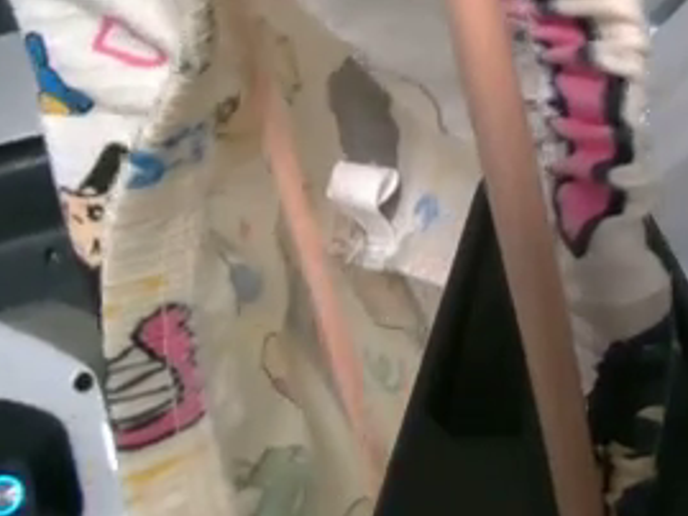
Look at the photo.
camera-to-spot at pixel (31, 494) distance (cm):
35
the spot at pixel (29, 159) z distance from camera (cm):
37
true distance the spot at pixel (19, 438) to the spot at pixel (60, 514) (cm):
3
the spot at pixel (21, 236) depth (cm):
38
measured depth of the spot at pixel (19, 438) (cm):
35
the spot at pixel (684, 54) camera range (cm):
112
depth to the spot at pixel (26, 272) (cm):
38
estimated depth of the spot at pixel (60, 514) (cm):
34
